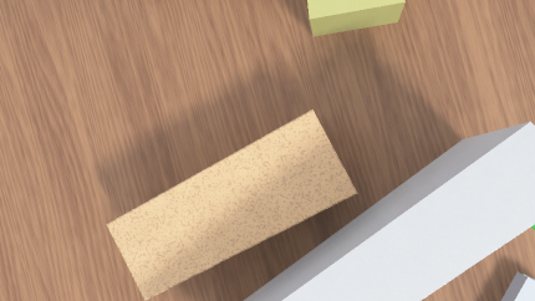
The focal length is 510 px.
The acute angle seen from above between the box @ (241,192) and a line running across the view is 28 degrees.
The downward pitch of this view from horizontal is 81 degrees.
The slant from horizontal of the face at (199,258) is 0 degrees.
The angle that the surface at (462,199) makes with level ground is 0 degrees.
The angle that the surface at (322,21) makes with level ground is 89 degrees.
